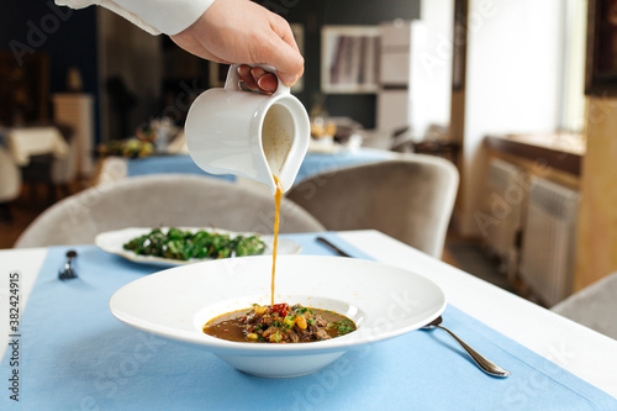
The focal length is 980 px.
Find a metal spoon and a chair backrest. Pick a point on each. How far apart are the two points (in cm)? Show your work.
Metal spoon: pixel (470, 352), depth ~ 85.2 cm
Chair backrest: pixel (163, 209), depth ~ 163.5 cm
Gap in the image plane ~ 40.4 cm
Depth gap = 163.5 - 85.2 = 78.3 cm
Total distance = sqrt(gap in the image plane**2 + depth gap**2) = sqrt(40.4**2 + 78.3**2) = 88.1 cm
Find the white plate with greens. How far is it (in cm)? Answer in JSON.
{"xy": [136, 232], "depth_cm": 130.8}
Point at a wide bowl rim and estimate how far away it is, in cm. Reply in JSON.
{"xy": [267, 347], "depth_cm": 73.1}
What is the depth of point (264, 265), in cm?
101.8
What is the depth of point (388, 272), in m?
0.961
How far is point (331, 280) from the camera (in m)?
0.981
